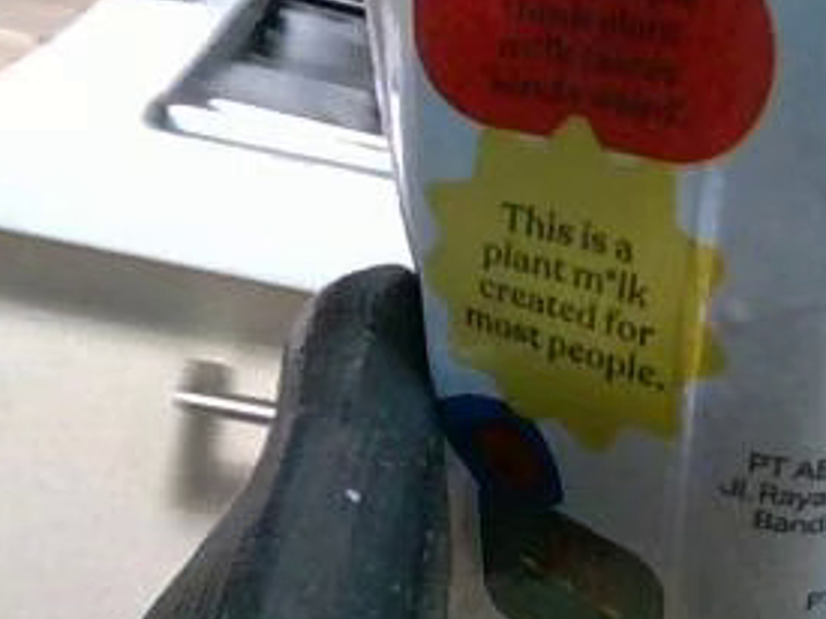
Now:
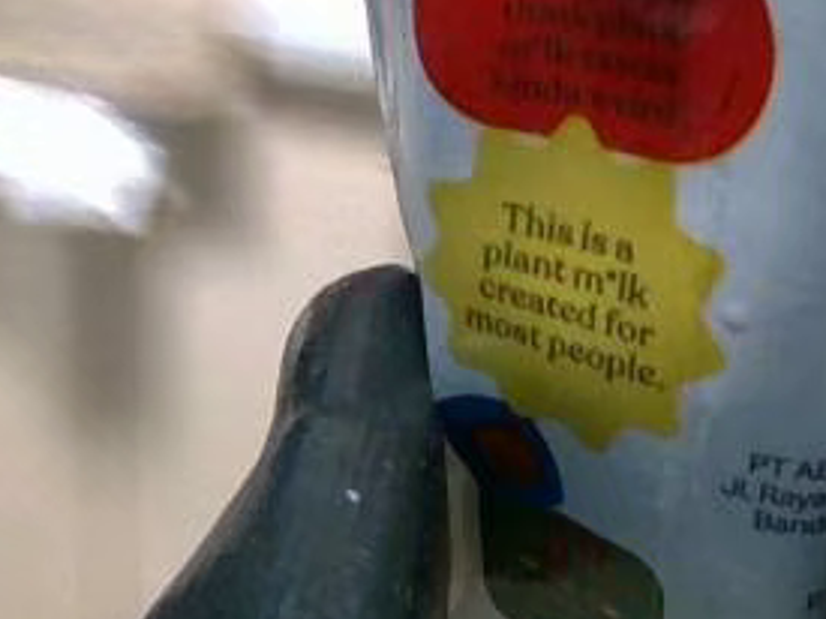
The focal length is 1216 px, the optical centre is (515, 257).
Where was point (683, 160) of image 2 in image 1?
moved
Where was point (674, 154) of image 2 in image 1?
moved
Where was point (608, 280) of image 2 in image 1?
moved
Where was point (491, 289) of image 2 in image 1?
moved
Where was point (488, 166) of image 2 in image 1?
moved
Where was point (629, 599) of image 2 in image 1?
on the gripper
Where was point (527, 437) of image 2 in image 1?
on the gripper
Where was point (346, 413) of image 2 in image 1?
on the gripper
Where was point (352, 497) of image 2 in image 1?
on the gripper
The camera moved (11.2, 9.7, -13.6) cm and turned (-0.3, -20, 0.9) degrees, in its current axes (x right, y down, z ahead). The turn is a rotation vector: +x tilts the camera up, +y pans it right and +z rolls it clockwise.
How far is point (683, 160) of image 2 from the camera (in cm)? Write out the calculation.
Match in image 1: it moved, so can't triangulate
Depth by eye ~ 6.1 cm
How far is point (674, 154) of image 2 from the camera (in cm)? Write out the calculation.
Match in image 1: it moved, so can't triangulate
Depth by eye ~ 6.1 cm
